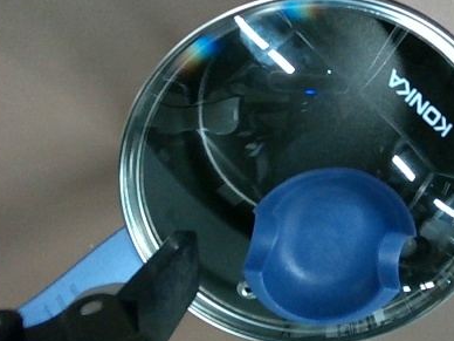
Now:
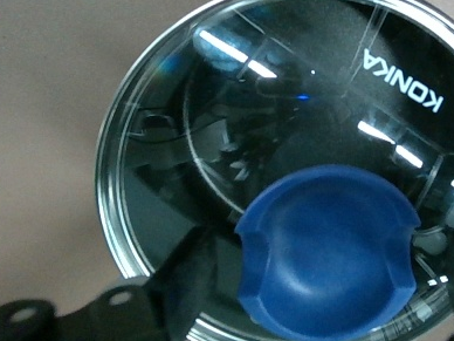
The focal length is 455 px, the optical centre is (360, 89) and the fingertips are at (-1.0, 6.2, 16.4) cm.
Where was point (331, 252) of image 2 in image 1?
[330, 244]
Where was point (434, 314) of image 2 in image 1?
[393, 320]
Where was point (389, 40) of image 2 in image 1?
[414, 65]
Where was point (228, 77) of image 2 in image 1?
[254, 62]
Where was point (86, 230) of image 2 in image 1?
[91, 176]
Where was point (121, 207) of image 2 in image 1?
[138, 167]
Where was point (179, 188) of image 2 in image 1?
[179, 153]
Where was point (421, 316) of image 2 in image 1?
[378, 320]
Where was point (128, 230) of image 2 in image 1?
[140, 189]
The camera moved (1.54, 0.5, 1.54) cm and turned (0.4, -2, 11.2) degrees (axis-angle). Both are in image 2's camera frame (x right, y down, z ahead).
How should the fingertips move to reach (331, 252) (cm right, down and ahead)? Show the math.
Same point in image 1: (330, 244)
Lens distortion: small
Without the rotation = (330, 244) rotated by (-0.4, 2, -11.2) degrees = (377, 249)
Parallax in x = 377 − 331 = 46 px
Pixels from centre = 377 − 360 = 17 px
Depth = (focal length × move right − pixels from centre × move ahead) ÷ parallax = (455 × 1.54 − 17 × 1.54) ÷ 46 = (700.7 − 26.18) ÷ 46 = 674.52 ÷ 46 = 14.7 cm
Right of the camera = (x − centre x) × depth ÷ focal length = (331 − 360) × 14.7 ÷ 455 = -0.9 cm
Down from the camera = (y − centre y) × depth ÷ focal length = (252 − 89) × 14.7 ÷ 455 = 5.3 cm
From the fingertips = (right, down, depth) − fingertips = (-0.9, 5.3, 14.7) − (-1.0, 6.2, 16.4) = (0.1, -0.9, -1.7) cm
If I closed now, would that point be between the fingertips? maybe
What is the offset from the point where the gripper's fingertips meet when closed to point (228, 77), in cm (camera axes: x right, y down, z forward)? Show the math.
Same point in image 1: (254, 62)
Lens distortion: small
Without the rotation = (254, 62) rotated by (-0.4, 2, -11.2) degrees = (268, 85)
Parallax in x = 268 − 228 = 40 px
Pixels from centre = 268 − 360 = -92 px
Depth = (focal length × move right − pixels from centre × move ahead) ÷ parallax = (455 × 1.54 − (-92) × 1.54) ÷ 40 = (700.7 − (-141.68)) ÷ 40 = 842.38 ÷ 40 = 21.1 cm
Right of the camera = (x − centre x) × depth ÷ focal length = (228 − 360) × 21.1 ÷ 455 = -6.1 cm
Down from the camera = (y − centre y) × depth ÷ focal length = (77 − 89) × 21.1 ÷ 455 = -0.6 cm
From the fingertips = (right, down, depth) − fingertips = (-6.1, -0.6, 21.1) − (-1.0, 6.2, 16.4) = (-5.1, -6.8, 4.7) cm
If I closed now, would that point be between the fingertips? no
